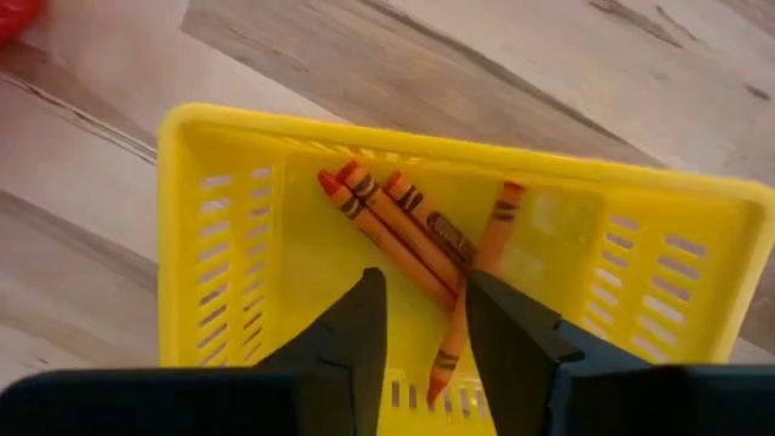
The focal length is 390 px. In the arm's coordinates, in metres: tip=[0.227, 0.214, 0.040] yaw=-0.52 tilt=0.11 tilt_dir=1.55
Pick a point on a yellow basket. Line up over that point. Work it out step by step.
Yellow basket: pixel (642, 241)
Going straight down, the gripper lands at: (428, 239)
Offset right in the picture ~ 0.072 m
Offset up in the picture ~ 0.005 m
Picture right, in the arm's axes = (cos(yaw), sin(yaw)) = (cos(-0.52), sin(-0.52)) = (0.868, -0.497)
Picture up, in the arm's axes = (-sin(yaw), cos(yaw)) = (0.497, 0.868)
Move = offset right * picture right + offset up * picture up = 0.072 * (0.868, -0.497) + 0.005 * (0.497, 0.868) = (0.065, -0.031) m
Goal = tip + move = (0.227, 0.214) + (0.065, -0.031) = (0.292, 0.183) m
Length of the move = sqrt(0.065**2 + (-0.031)**2) = 0.072 m
Lined up already (within 0.02 m)? 0.072 >= 0.02, so no
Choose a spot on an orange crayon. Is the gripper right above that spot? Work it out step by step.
Orange crayon: pixel (413, 201)
Going straight down, the gripper lands at: (428, 239)
Offset right in the picture ~ -0.006 m
Offset up in the picture ~ 0.014 m
Picture right, in the arm's axes = (cos(yaw), sin(yaw)) = (cos(-0.52), sin(-0.52)) = (0.868, -0.497)
Picture up, in the arm's axes = (-sin(yaw), cos(yaw)) = (0.497, 0.868)
Move = offset right * picture right + offset up * picture up = -0.006 * (0.868, -0.497) + 0.014 * (0.497, 0.868) = (0.002, 0.015) m
Goal = tip + move = (0.227, 0.214) + (0.002, 0.015) = (0.229, 0.229) m
Length of the move = sqrt(0.002**2 + 0.015**2) = 0.015 m
Lined up (within 0.02 m)? 0.015 < 0.02, so yes
